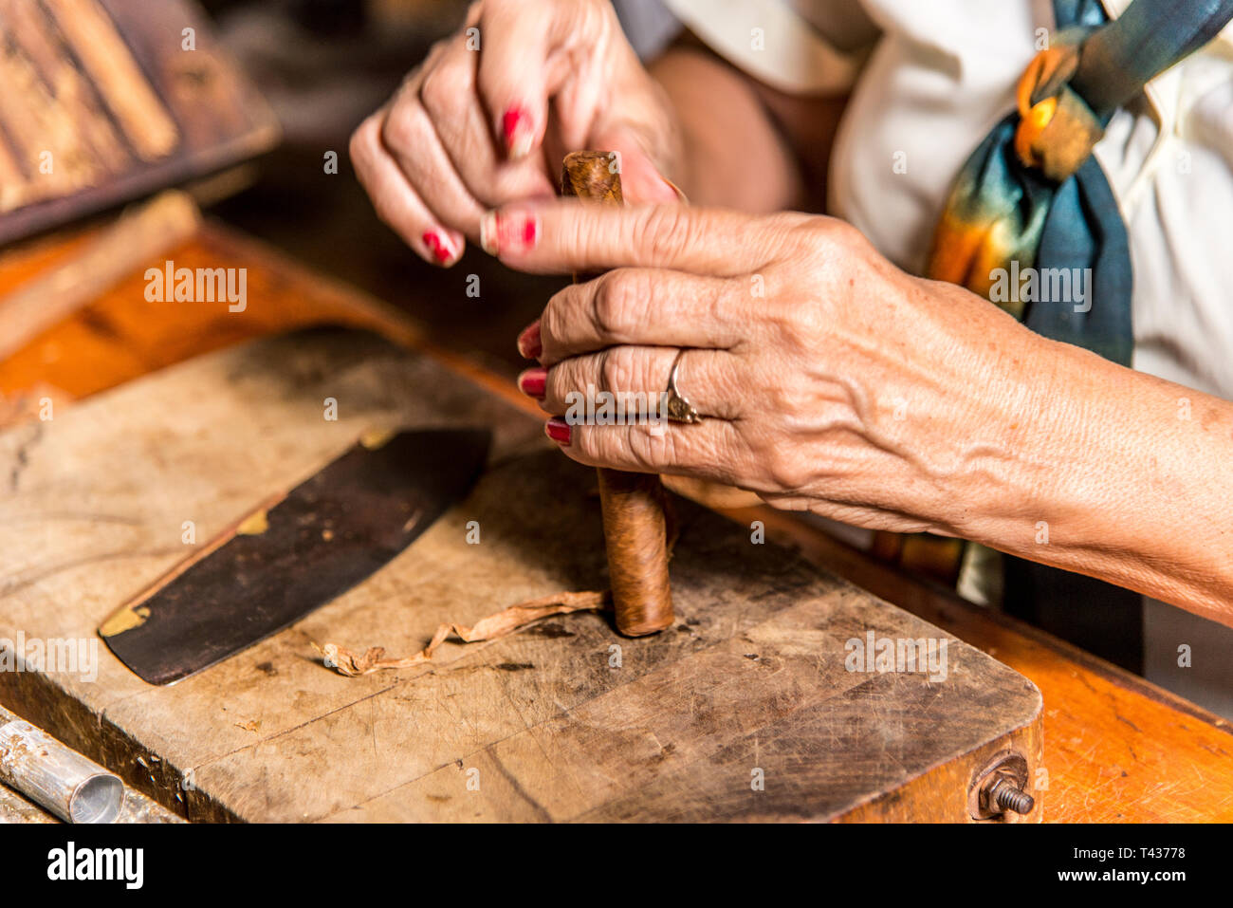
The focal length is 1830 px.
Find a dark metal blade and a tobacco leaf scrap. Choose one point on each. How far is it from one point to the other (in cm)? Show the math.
Dark metal blade: at (299, 551), depth ≈ 56.4 cm
Tobacco leaf scrap: at (464, 632), depth ≈ 52.0 cm
Gap across the image ≈ 5.8 cm
Depth gap = 56.4 − 52.0 = 4.4 cm
Total distance = √(gap across the image² + depth gap²) = √(5.8² + 4.4²) = 7.3 cm
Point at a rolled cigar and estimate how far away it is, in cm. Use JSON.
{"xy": [616, 485], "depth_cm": 50.8}
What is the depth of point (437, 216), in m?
0.58
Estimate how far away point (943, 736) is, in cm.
47.4
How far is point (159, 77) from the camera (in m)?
0.71
